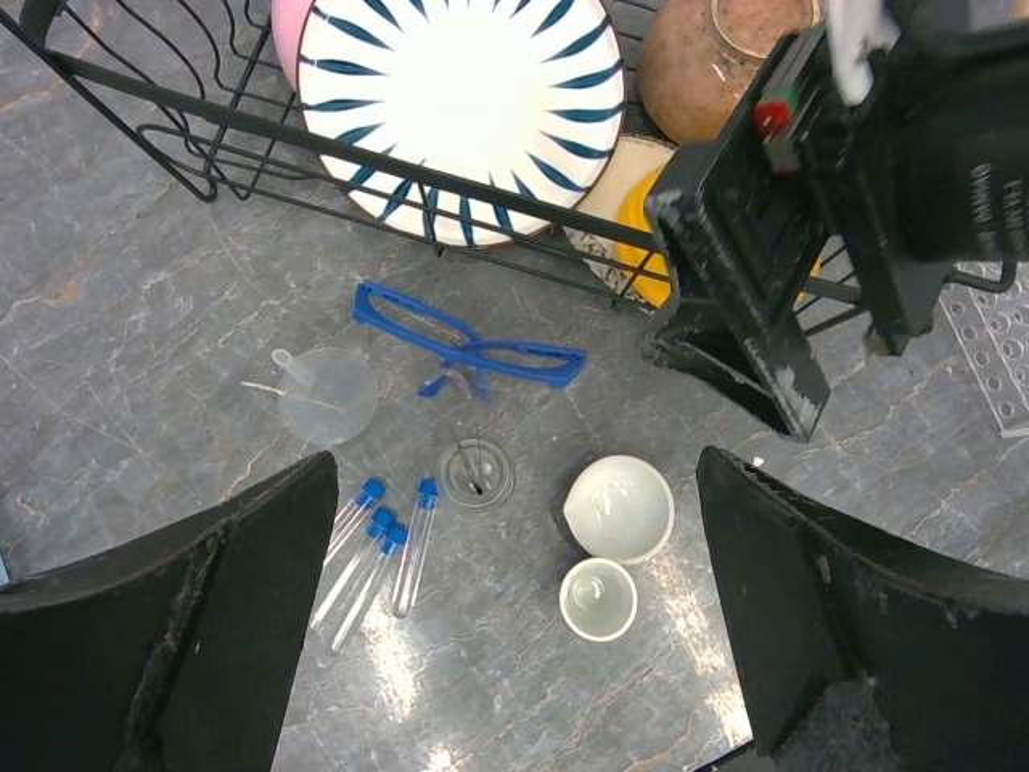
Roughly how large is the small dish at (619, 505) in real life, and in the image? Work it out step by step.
True size: about 6.4 cm
Edges: (570, 492), (671, 525)
Apparent size = sqrt((671 - 570)^2 + (525 - 492)^2) = 106 px
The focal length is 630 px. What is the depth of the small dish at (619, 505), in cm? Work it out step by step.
Distance from the camera = focal length * true size / apparent size = 630 * 6.4 / 106 = 38.0 cm
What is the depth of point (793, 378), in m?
0.18
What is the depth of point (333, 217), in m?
0.43
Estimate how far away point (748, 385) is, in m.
0.21
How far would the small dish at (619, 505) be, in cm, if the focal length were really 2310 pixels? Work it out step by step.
Distance from the camera = focal length * true size / apparent size = 2310 * 6.4 / 106 = 139.5 cm
